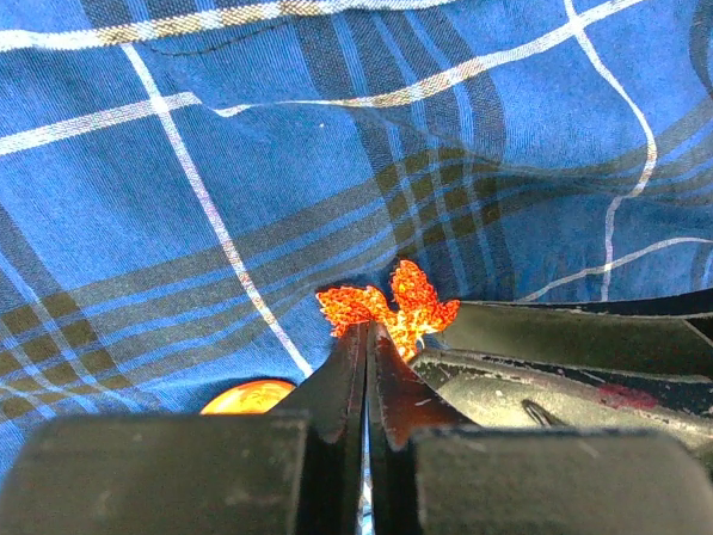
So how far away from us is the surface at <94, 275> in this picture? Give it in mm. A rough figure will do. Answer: 121 mm.
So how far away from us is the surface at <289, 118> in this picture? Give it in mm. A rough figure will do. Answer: 115 mm.
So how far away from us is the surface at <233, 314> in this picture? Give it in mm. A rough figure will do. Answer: 138 mm.
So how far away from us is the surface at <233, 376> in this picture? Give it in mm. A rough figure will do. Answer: 148 mm.
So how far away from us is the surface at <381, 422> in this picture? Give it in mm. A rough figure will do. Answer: 74 mm.
